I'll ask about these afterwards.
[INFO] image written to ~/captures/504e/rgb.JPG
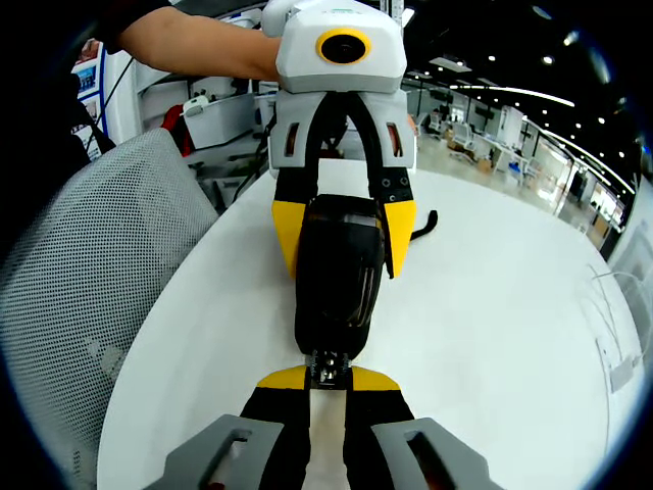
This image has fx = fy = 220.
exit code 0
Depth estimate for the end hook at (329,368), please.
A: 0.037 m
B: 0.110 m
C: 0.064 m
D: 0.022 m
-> B
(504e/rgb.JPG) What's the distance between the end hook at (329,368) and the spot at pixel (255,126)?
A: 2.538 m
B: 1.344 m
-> B
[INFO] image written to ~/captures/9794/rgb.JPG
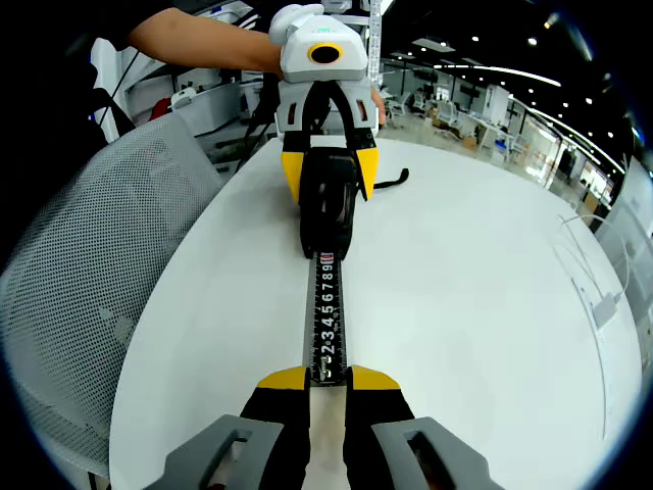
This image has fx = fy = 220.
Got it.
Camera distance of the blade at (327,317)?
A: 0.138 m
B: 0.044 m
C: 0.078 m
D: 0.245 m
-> A
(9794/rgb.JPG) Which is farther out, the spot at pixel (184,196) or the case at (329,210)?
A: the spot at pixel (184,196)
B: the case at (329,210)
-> A
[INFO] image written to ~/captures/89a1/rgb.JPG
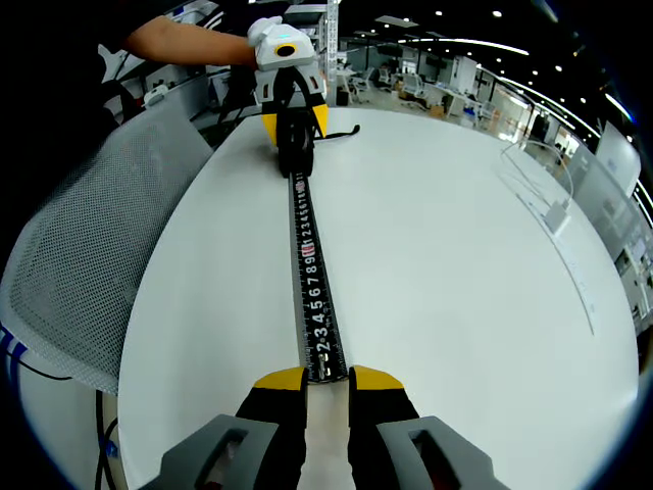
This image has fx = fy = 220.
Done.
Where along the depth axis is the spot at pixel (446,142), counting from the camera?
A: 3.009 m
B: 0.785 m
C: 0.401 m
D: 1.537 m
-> C
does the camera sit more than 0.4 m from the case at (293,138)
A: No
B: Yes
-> A
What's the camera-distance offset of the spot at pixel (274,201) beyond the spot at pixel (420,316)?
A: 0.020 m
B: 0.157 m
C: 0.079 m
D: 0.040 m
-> C
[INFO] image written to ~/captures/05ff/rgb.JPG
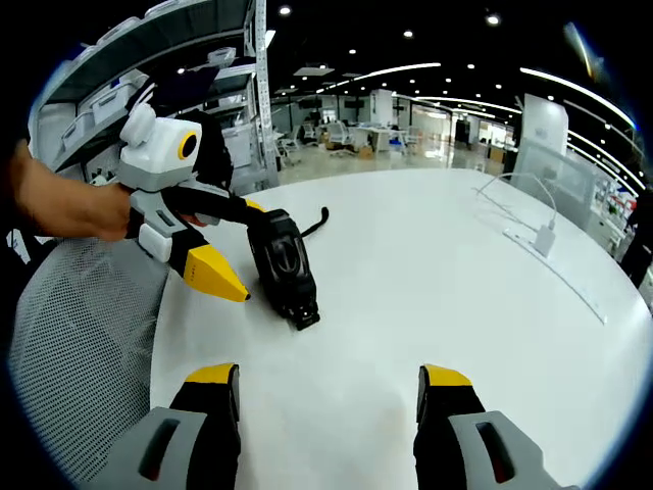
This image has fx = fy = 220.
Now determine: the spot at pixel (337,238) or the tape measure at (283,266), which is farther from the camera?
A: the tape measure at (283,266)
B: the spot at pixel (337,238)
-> B
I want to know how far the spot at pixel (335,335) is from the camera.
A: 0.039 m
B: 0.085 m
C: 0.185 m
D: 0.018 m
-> C
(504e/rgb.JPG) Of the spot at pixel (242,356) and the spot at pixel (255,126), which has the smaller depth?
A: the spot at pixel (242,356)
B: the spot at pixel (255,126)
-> A
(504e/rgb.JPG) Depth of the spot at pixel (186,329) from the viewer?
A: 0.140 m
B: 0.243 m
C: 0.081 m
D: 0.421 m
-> A
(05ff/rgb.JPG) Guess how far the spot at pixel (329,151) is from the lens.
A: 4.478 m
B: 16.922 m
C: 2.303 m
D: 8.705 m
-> A
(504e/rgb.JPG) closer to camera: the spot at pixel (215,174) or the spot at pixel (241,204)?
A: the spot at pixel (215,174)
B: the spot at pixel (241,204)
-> B
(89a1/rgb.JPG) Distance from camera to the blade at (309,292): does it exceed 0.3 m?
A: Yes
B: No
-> B
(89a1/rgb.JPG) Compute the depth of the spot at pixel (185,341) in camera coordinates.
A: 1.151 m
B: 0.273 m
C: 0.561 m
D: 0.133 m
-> D
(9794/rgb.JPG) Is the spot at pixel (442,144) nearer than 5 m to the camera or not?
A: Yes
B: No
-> A
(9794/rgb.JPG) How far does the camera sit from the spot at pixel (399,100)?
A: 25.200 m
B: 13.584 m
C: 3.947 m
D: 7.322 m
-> C
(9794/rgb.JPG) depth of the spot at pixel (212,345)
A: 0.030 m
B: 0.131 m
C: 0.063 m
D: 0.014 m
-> B
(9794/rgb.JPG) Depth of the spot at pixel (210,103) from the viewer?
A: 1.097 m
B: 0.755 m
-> B
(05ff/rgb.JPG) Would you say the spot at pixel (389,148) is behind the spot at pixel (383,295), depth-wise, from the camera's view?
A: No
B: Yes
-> B
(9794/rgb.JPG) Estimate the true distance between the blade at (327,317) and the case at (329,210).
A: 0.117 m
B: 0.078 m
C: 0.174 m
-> B
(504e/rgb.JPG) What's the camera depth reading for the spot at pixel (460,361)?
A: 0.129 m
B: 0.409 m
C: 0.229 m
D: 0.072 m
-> A
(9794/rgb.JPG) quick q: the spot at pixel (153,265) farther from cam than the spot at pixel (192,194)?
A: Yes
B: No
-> B
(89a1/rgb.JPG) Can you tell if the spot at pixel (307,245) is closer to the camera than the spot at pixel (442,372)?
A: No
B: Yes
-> A
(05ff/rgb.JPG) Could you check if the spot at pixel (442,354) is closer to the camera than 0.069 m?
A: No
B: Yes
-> A
